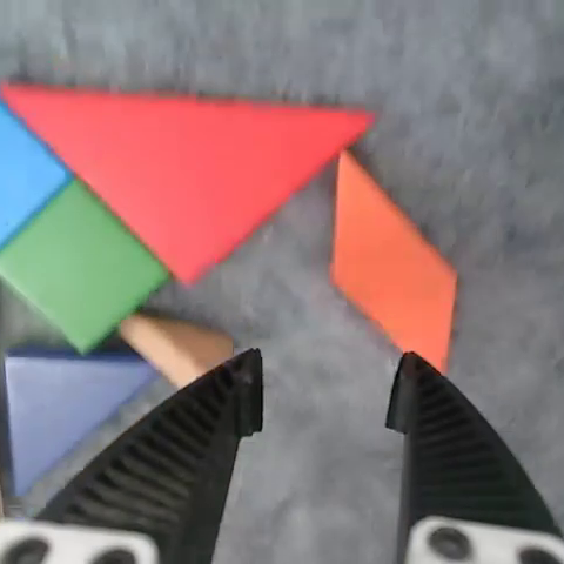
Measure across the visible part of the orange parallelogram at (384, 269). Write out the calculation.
Real span ~ 2.8 cm
Endpoints: (350, 300), (422, 236)
Span in pixels = sqrt((422 - 350)**2 + (300 - 236)**2) = 96 px
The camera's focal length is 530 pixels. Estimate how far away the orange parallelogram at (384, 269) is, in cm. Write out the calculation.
Depth = focal length * real span / span in pixels = 530 * 2.8 / 96 = 15.5 cm
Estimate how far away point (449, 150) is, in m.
0.15
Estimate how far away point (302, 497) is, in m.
0.18
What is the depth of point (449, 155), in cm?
15.5
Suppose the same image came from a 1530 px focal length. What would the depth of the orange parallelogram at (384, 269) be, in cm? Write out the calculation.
Depth = focal length * real span / span in pixels = 1530 * 2.8 / 96 = 44.6 cm
